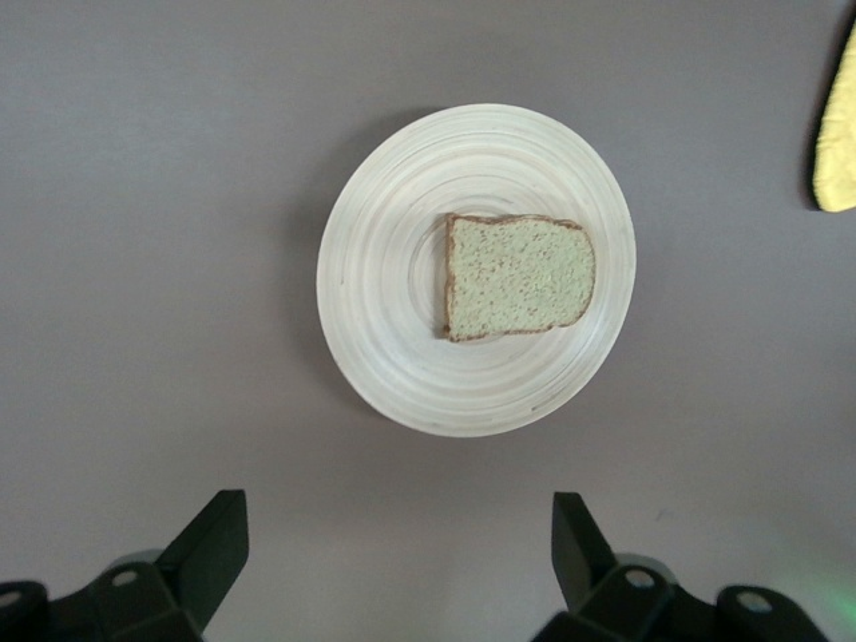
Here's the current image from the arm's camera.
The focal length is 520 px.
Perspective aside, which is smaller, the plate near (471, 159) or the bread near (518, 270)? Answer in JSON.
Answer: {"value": "bread"}
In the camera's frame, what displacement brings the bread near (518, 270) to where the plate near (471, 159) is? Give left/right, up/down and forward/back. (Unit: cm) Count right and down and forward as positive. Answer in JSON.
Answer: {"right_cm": -4.6, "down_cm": -9.4, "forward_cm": -3.0}
